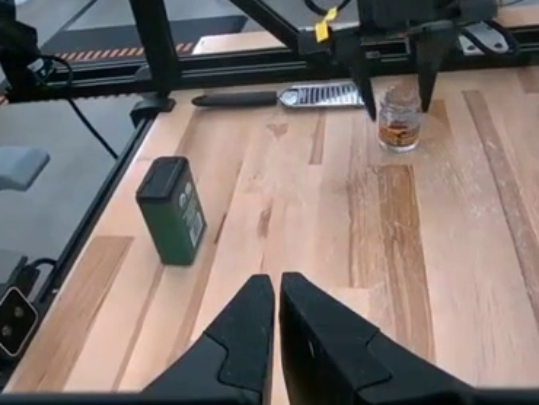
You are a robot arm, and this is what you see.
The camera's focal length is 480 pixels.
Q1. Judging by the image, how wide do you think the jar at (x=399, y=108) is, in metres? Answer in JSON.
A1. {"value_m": 0.043}

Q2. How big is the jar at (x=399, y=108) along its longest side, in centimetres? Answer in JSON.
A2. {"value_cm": 7.7}

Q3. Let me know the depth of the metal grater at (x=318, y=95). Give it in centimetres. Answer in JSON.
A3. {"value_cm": 60.5}

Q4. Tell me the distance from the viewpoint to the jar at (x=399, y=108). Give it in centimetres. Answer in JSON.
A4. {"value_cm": 47.8}

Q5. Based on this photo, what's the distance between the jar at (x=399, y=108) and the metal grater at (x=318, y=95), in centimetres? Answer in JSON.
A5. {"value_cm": 14.7}

